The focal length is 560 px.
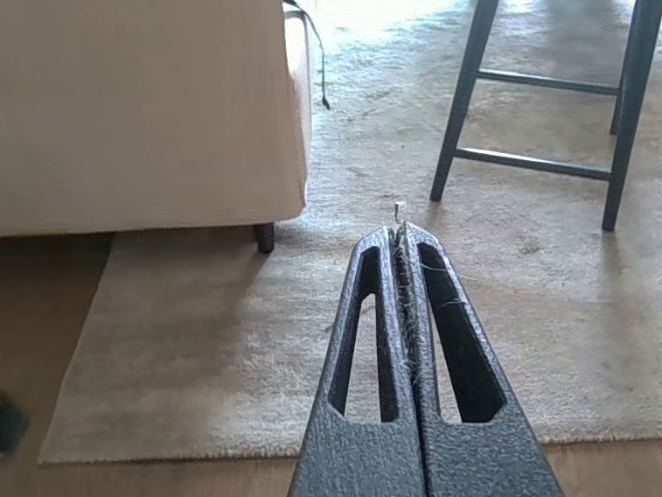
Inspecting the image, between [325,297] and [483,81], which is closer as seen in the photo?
[325,297]

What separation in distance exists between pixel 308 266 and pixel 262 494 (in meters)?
0.458

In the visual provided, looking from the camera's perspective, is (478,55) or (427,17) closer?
(478,55)

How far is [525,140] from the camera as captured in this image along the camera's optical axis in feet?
4.604

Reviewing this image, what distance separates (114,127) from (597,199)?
99.8cm

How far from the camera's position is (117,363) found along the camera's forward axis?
1027 millimetres

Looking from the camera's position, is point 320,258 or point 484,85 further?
point 484,85

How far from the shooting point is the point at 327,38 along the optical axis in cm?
180.7

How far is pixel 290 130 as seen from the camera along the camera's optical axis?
3.025 feet

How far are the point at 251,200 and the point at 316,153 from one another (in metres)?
0.443

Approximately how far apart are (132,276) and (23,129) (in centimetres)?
36.9

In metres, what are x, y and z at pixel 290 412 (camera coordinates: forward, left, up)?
(0.934, 0.067, -0.273)

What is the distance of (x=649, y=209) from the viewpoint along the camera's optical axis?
1206 millimetres

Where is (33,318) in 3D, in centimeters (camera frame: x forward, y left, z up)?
(112.3, 58.3, -13.7)

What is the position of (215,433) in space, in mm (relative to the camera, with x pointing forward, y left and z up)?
(917, 188, -302)

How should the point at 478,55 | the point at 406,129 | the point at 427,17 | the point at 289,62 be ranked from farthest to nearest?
the point at 427,17
the point at 406,129
the point at 478,55
the point at 289,62

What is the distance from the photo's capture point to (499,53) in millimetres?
1711

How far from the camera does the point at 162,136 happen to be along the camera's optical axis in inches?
36.00

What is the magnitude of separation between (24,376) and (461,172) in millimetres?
1001

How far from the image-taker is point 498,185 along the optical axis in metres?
1.293

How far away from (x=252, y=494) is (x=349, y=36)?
145.4 centimetres

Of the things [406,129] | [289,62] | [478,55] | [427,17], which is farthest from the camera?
[427,17]

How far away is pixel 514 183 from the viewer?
50.95 inches
